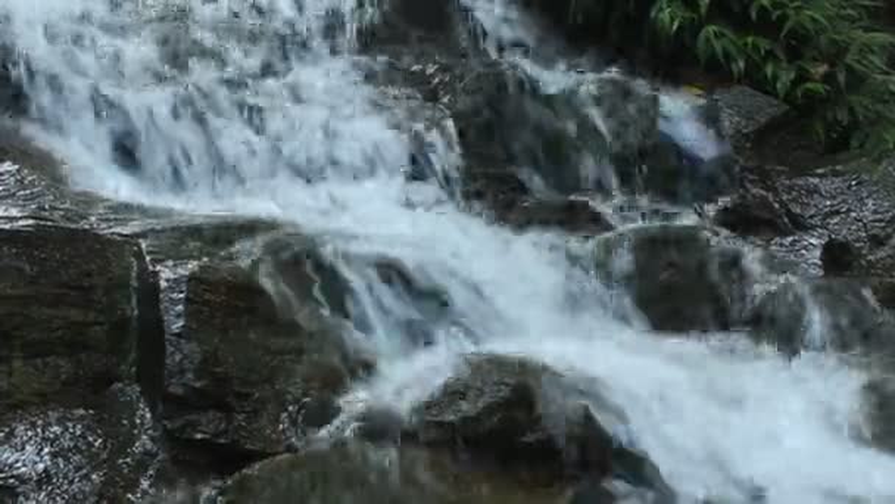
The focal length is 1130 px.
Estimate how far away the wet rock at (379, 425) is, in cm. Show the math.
Edge pixels: (356, 425), (404, 425)
Actual size ≈ 17.5 cm
Size in pixels = 404 - 356 = 48 px
Distance from the camera = focal length * actual size / size in pixels = 1130 * 17.5 / 48 = 412.0 cm
